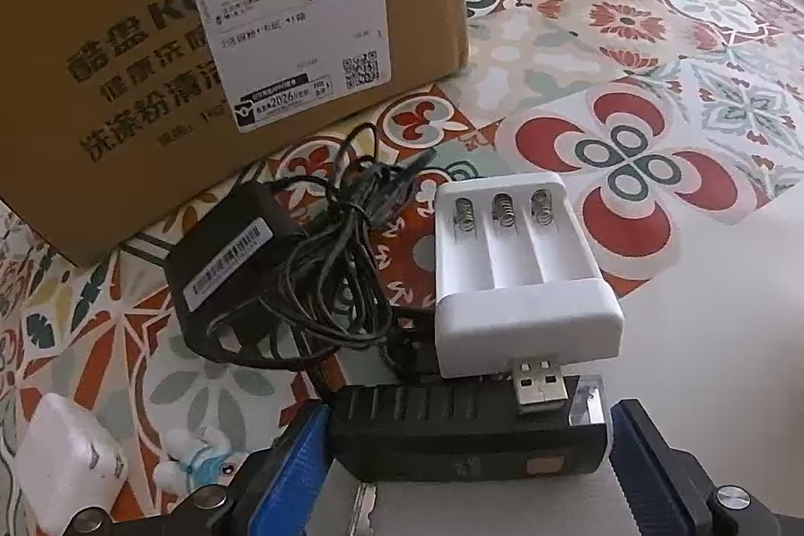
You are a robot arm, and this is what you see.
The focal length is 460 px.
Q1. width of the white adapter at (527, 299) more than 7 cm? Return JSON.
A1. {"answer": false}

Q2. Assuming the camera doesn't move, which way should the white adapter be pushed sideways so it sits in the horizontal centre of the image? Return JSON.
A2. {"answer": "left"}

